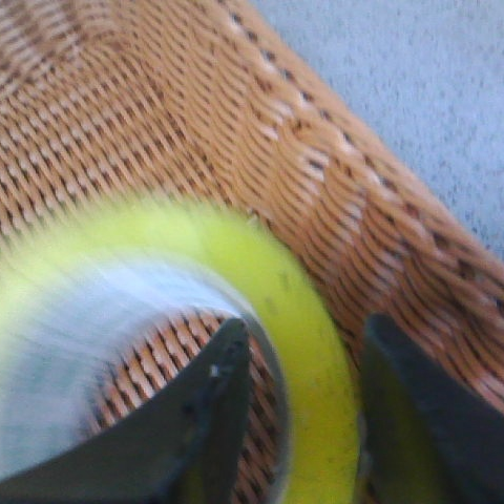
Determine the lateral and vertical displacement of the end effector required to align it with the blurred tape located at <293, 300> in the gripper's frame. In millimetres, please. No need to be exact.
2 millimeters to the left and 10 millimeters up in the end effector's frame.
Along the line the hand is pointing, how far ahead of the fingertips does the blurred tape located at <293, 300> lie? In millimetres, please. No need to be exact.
Still 18 millimeters.
